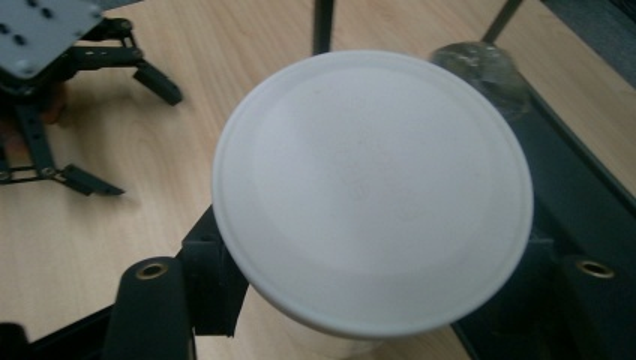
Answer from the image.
**Can you tell whether the white lidded container @ x=374, y=186 is broader than 32 millimetres?**
Yes

